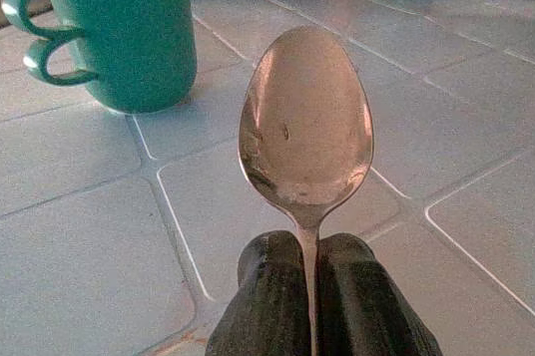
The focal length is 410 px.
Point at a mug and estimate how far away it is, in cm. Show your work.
Pixel: (121, 44)
Edges: (25, 53), (195, 53)
Span in pixels = 195 - 25 = 170 px
True span ≈ 9.3 cm
Depth = focal length * true span / span in pixels = 410 * 9.3 / 170 = 22.4 cm
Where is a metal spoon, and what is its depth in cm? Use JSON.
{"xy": [304, 127], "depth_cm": 12.2}
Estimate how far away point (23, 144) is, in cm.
22.0
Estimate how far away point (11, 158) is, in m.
0.21
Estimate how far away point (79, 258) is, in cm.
15.5
